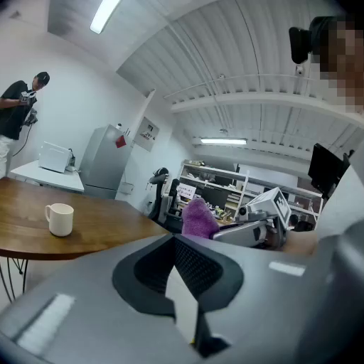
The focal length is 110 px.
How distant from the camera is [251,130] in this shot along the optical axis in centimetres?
226.9

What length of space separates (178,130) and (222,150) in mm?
1695

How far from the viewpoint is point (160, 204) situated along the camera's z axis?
154.5 cm

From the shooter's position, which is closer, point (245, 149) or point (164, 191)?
point (164, 191)

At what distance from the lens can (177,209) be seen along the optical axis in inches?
78.33

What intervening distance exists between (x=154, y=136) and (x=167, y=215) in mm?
1713

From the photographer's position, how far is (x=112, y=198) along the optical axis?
1.467m

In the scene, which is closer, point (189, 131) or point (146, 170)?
point (146, 170)

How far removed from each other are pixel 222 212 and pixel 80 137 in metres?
2.976

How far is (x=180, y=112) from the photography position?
8.250ft

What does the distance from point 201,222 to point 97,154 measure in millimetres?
1494

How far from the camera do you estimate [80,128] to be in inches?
45.34

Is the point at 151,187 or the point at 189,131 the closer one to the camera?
the point at 151,187

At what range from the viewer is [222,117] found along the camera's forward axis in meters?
2.062

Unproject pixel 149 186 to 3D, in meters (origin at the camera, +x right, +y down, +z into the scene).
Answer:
(-0.778, 0.113, 2.500)

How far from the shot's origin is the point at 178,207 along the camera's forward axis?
7.154ft

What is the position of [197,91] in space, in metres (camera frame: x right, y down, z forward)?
(0.334, -1.770, 1.726)

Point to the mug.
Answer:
(60, 220)
